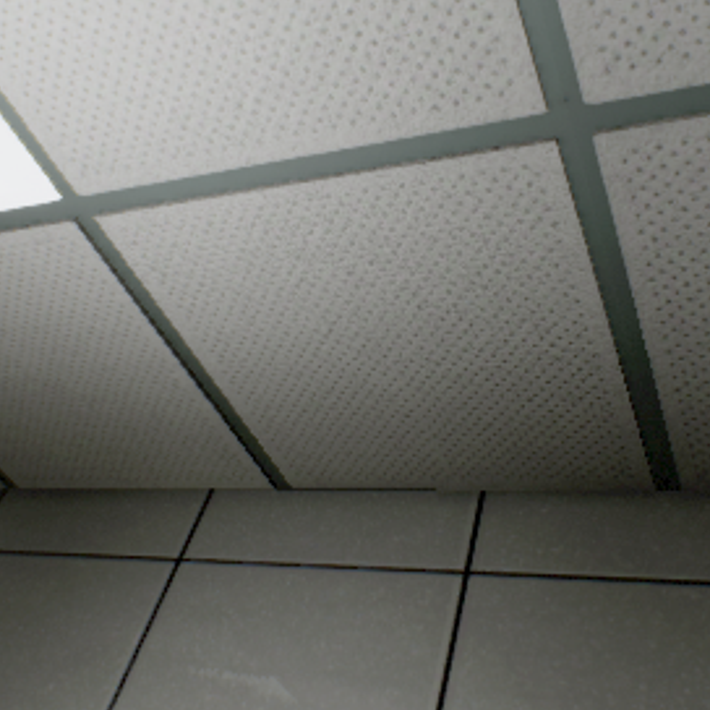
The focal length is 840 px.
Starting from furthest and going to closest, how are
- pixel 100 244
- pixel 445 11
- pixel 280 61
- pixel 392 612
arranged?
pixel 392 612, pixel 100 244, pixel 280 61, pixel 445 11

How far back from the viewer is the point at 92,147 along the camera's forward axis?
155cm

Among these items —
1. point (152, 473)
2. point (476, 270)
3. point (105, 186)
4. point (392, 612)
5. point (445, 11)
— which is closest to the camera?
point (445, 11)

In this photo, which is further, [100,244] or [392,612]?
[392,612]

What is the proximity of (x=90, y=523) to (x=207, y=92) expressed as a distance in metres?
1.59

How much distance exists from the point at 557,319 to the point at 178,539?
1317 millimetres

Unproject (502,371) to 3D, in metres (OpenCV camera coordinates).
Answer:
(0.31, 0.03, 1.71)

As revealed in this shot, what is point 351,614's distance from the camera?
6.56ft

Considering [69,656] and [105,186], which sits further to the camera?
[69,656]

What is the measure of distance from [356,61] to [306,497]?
1335mm

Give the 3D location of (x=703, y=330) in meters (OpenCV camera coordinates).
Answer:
(0.63, -0.05, 1.47)

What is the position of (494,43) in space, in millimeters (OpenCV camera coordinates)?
(206, -458, 1165)

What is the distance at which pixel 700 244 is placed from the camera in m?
1.33

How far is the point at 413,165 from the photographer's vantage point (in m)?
1.38

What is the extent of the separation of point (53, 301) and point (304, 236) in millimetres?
712

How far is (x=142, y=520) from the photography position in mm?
2489

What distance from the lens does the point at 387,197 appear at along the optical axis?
1.44 metres

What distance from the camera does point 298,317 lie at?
176cm

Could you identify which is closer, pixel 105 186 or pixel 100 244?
pixel 105 186

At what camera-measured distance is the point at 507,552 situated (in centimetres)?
194

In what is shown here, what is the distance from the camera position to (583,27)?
111 centimetres

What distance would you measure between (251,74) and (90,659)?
157cm

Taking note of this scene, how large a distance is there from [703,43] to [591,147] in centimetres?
24
